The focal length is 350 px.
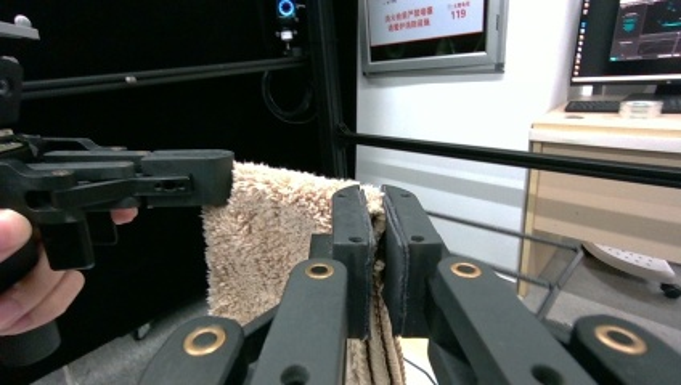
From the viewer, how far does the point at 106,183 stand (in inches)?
5.90

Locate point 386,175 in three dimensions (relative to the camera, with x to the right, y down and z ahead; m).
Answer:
(0.232, -0.083, 1.749)

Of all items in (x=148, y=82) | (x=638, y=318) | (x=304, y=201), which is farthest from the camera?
(x=638, y=318)

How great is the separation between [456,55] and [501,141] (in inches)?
14.11

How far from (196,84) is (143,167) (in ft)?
3.904

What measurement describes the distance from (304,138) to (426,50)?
0.634 m

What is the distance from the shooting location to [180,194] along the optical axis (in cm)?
16.5

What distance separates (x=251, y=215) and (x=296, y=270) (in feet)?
0.337

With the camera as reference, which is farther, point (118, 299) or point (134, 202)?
point (118, 299)

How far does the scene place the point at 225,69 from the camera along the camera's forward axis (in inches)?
46.28

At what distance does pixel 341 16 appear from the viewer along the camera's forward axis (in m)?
1.399

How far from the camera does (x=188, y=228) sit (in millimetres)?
1492

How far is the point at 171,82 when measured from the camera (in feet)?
3.488

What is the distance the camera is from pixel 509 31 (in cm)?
115.6

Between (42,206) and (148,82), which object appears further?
(148,82)

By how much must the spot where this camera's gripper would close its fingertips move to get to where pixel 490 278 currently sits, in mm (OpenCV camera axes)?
(21, 10, -45)

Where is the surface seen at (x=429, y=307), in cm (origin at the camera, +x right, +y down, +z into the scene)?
(2.0, 2.6, 7.7)

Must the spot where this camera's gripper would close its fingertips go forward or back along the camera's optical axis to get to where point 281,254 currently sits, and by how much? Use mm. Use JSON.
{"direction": "forward", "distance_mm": 51}

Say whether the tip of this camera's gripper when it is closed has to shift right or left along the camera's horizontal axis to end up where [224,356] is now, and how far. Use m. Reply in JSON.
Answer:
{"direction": "left", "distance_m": 0.026}

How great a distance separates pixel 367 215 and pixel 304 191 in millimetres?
57

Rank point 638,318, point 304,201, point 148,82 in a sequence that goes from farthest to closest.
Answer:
1. point 638,318
2. point 148,82
3. point 304,201

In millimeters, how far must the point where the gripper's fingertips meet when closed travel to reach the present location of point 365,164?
1725

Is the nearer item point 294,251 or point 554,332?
point 554,332

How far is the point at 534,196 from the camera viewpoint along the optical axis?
1.309 meters

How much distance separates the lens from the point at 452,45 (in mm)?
1278

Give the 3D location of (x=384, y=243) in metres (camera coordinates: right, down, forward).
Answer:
(0.012, 0.013, 0.092)

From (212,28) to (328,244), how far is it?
4.315 ft
